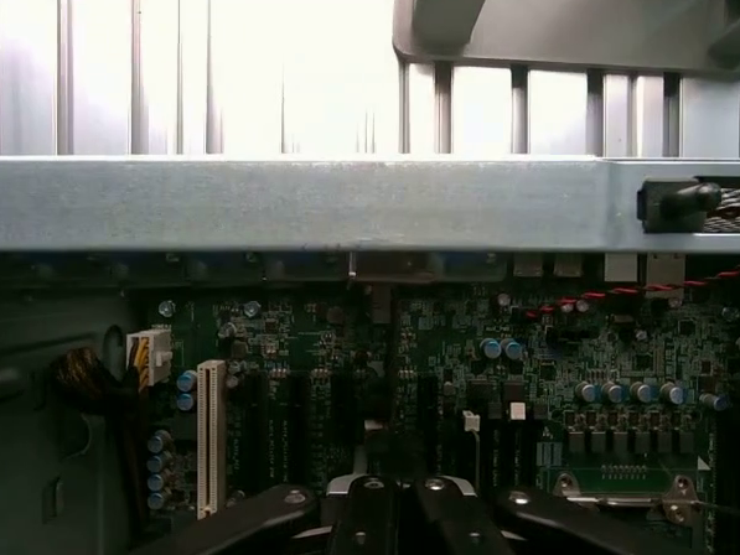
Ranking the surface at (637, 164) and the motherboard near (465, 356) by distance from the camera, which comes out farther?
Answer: The motherboard near (465, 356).
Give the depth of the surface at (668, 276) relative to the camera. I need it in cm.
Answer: Roughly 20.5 centimetres.
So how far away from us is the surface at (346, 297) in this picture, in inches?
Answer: Roughly 9.2 inches.
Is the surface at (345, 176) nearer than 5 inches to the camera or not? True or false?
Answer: True.
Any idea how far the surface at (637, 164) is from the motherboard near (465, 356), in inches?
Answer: Roughly 6.3 inches.
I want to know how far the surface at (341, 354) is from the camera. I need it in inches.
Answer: Roughly 9.2 inches.
